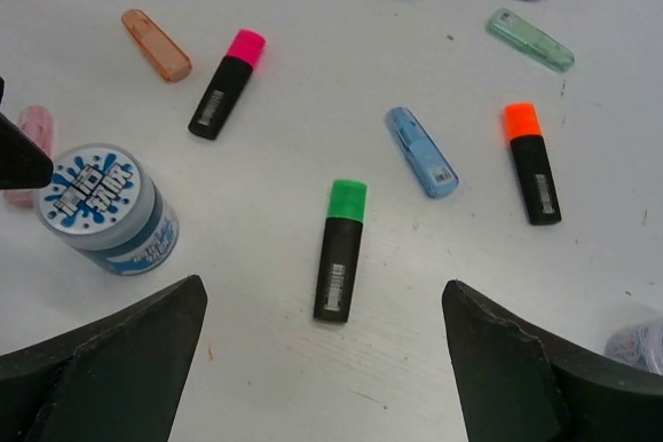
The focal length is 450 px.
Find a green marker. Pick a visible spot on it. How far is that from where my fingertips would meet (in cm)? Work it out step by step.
Where the fingertips would meet: pixel (322, 291), depth: about 14.9 cm
Green marker: pixel (345, 220), depth: about 32.2 cm
Ahead = object depth - fingertip depth = 32.2 - 14.9 = 17.3 cm
Right of the fingertips: about 0.9 cm
Down from the fingertips: about -3.2 cm
Distance = sqrt(ahead^2 + right^2 + down^2) = sqrt(17.3^2 + 0.9^2 + (-3.2)^2) = 17.6 cm
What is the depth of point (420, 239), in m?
0.337
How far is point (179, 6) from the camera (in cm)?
40.9
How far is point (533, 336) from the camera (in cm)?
9.7
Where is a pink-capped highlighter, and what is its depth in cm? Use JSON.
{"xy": [34, 119], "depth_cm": 34.5}
